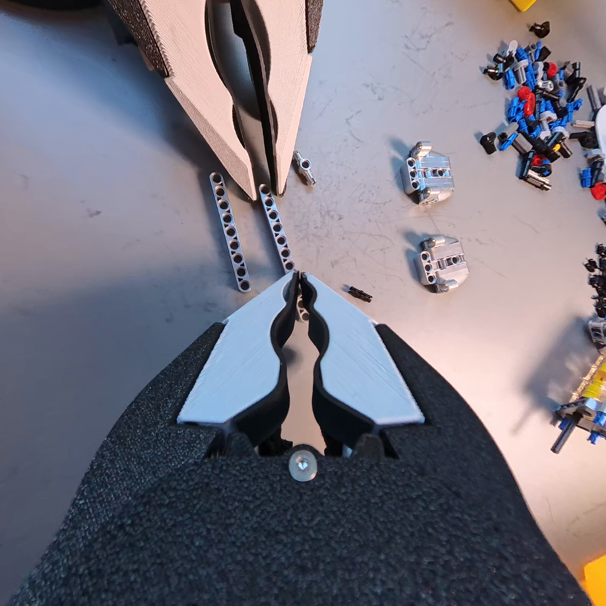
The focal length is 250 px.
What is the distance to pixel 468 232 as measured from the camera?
0.20 metres

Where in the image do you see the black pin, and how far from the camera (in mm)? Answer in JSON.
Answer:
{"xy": [359, 293], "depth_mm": 166}

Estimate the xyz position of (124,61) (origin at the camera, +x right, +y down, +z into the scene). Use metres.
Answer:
(-0.103, -0.139, 0.146)

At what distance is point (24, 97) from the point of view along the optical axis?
0.13 m

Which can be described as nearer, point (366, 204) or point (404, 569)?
point (404, 569)

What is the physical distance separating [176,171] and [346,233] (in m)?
0.11

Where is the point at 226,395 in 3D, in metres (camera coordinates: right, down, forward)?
(-0.021, 0.026, 0.070)

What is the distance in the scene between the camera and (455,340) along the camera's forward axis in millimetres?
187

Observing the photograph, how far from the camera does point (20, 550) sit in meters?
0.12

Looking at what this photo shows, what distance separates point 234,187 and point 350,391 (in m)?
0.14

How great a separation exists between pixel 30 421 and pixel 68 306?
5.8 centimetres

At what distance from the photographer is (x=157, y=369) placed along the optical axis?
0.456 ft

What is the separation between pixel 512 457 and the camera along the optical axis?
0.19 metres

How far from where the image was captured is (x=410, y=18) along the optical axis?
7.80 inches

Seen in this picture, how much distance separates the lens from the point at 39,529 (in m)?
0.12

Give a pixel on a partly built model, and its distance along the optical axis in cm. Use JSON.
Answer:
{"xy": [587, 403], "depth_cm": 17.8}

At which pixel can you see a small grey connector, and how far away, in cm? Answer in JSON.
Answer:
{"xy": [305, 167], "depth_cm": 16.6}

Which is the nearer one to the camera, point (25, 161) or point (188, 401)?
point (188, 401)

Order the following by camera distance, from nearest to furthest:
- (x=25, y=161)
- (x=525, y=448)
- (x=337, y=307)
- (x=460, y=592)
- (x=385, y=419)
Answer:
(x=460, y=592), (x=385, y=419), (x=337, y=307), (x=25, y=161), (x=525, y=448)

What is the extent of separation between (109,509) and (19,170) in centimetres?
17.3
